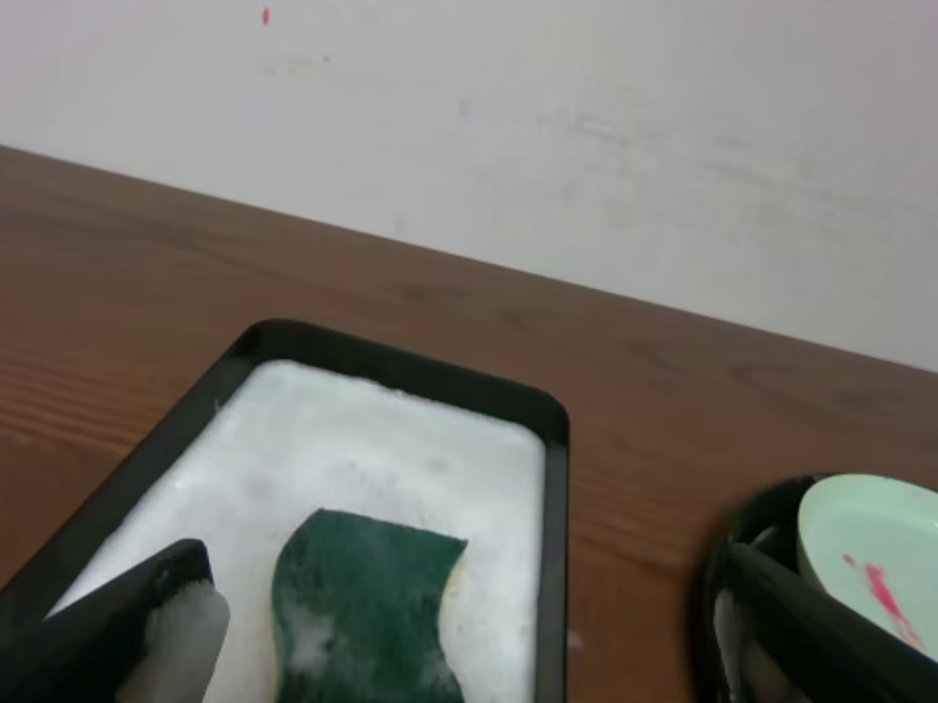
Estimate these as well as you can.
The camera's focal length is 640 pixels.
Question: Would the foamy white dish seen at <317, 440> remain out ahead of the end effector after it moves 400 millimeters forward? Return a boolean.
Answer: False

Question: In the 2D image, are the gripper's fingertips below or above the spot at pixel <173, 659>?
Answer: Above

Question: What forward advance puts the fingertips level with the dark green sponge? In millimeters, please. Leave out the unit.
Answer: 116

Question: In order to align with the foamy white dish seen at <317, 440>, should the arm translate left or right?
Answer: left

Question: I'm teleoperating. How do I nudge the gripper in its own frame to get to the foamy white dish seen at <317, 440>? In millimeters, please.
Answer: 74 left, 111 down, 201 forward

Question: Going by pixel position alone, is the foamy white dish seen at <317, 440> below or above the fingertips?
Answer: Above

